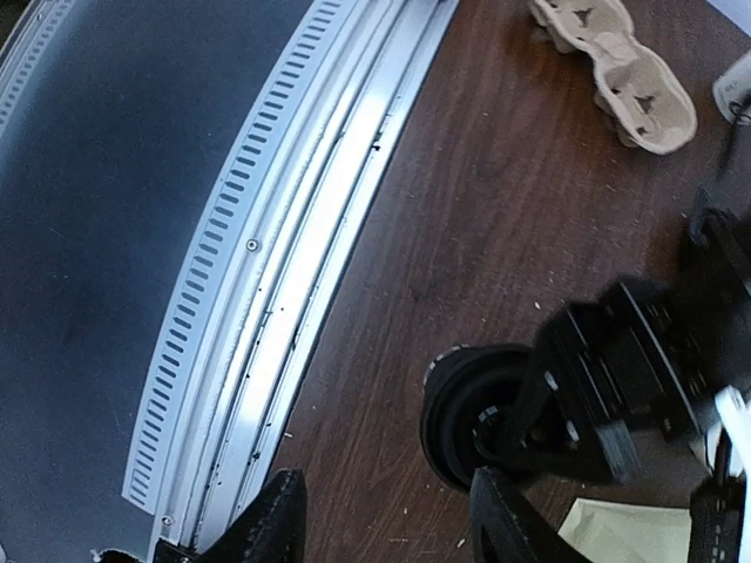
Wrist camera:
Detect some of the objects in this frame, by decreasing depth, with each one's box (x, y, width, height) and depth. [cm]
- cardboard cup holder: [529, 0, 168, 155]; 31.2 cm
- yellow paper: [559, 498, 132, 65]; 24.5 cm

